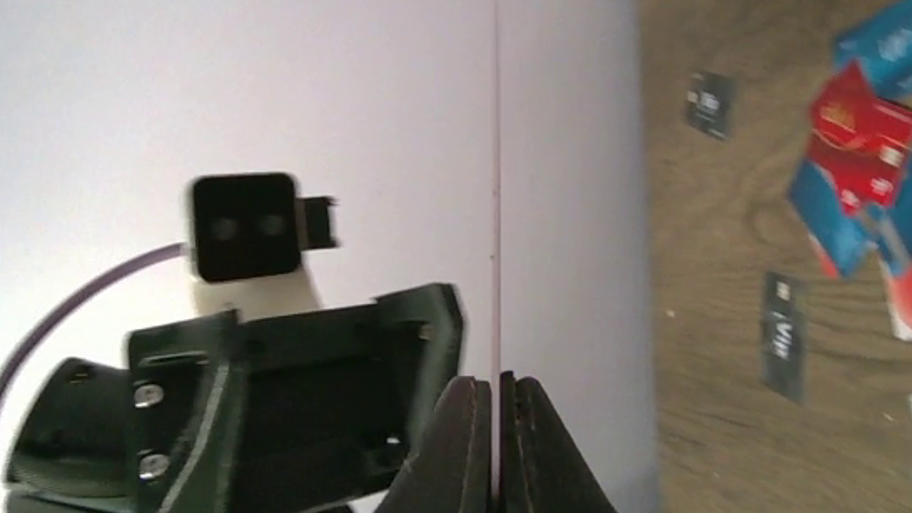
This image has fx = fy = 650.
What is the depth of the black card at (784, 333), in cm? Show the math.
True size ≈ 8.5 cm
Edges: (784, 276), (784, 395)
Apparent size = 395 − 276 = 119 px
Depth = focal length × true size / apparent size = 650 × 8.5 / 119 = 46.4 cm
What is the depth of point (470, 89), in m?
0.796
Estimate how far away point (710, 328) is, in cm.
57.3
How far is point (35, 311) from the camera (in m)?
0.690
